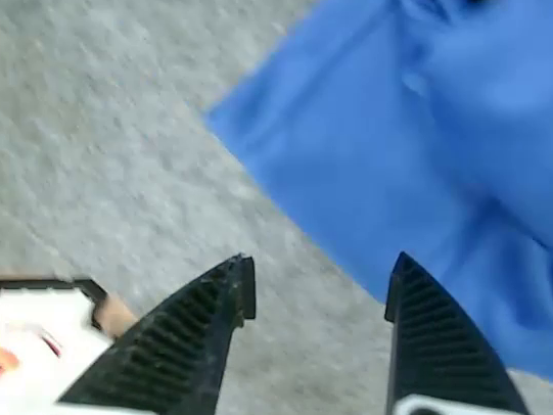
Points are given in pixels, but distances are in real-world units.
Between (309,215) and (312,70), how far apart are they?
0.060 metres

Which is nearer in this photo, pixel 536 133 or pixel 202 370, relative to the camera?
pixel 202 370

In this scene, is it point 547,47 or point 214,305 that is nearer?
point 214,305

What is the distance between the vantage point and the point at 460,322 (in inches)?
3.89

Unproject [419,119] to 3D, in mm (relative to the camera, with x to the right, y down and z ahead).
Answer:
(50, -31, 163)

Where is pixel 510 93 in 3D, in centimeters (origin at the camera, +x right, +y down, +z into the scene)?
(7.3, -3.6, 14.6)

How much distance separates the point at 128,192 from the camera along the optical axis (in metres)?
0.200

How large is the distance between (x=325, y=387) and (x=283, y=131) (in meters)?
0.159

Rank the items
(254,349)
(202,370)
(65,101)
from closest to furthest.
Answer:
(202,370), (65,101), (254,349)

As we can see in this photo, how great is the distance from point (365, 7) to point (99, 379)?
12.6 centimetres

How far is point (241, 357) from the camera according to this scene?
25.3cm

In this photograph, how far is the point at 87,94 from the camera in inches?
6.86

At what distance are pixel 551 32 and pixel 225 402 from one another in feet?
0.803

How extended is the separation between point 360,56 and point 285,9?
29 millimetres

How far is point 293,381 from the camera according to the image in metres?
0.261

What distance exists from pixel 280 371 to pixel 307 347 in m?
0.027

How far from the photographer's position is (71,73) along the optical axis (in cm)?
17.0

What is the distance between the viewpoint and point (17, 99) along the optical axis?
178mm

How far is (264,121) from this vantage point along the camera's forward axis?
17.1cm

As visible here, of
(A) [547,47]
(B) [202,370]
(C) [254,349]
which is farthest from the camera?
(C) [254,349]

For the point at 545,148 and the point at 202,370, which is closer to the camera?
the point at 202,370

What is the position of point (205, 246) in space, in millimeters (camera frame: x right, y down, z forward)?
(-32, 18, 211)

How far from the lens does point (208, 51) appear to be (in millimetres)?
161
